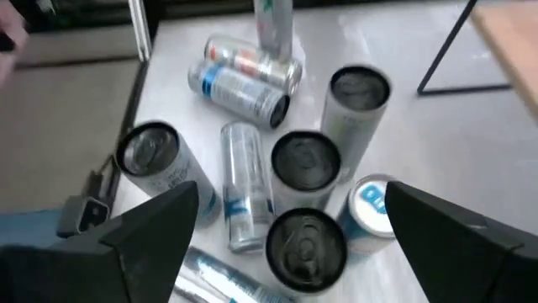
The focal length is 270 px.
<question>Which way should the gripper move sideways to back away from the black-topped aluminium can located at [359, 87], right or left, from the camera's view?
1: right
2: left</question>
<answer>2</answer>
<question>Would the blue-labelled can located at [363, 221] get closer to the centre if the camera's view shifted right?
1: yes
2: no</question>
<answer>1</answer>
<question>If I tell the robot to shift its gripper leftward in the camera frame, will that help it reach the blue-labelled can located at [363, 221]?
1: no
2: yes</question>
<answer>1</answer>
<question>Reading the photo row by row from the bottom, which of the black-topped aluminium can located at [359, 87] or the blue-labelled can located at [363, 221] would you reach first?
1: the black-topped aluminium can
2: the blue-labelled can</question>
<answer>2</answer>
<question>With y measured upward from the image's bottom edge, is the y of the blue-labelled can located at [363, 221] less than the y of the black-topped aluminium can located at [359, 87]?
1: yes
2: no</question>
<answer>1</answer>
